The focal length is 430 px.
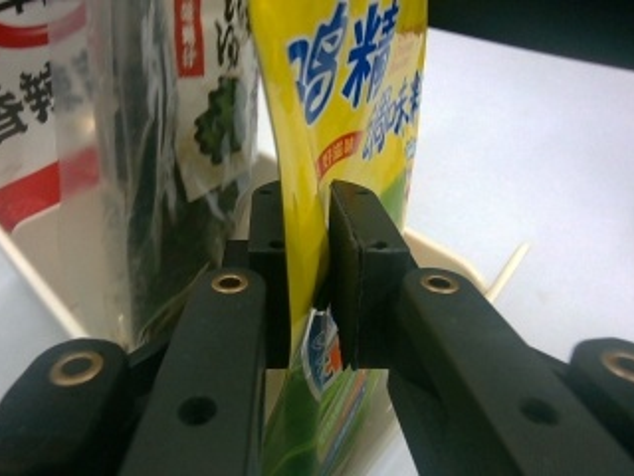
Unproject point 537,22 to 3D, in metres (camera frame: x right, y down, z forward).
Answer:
(0.315, -0.309, 0.639)

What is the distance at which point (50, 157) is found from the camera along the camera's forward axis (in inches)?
8.47

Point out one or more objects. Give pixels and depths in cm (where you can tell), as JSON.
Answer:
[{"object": "bagged packet", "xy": [10, 110], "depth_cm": 19.6}, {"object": "yellow pouch", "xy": [349, 110]}]

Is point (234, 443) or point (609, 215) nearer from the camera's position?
point (234, 443)

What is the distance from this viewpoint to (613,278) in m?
0.268

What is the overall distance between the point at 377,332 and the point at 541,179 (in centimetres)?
31.8

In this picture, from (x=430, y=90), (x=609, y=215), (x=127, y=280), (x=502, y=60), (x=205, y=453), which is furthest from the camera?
(x=502, y=60)

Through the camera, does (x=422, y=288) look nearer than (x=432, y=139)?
Yes

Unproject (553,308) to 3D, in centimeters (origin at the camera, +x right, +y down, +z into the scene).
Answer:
(12.9, 3.9, 24.6)

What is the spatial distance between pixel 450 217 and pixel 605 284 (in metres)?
0.096

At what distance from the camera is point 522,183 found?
0.345 m

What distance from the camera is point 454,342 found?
2.53 inches

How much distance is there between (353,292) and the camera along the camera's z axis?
8.4 cm

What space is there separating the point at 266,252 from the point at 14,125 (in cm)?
19.2

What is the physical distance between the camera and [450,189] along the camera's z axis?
332 mm

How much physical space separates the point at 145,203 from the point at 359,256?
0.195ft

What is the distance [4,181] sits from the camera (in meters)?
0.205

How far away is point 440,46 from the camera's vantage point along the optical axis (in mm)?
613
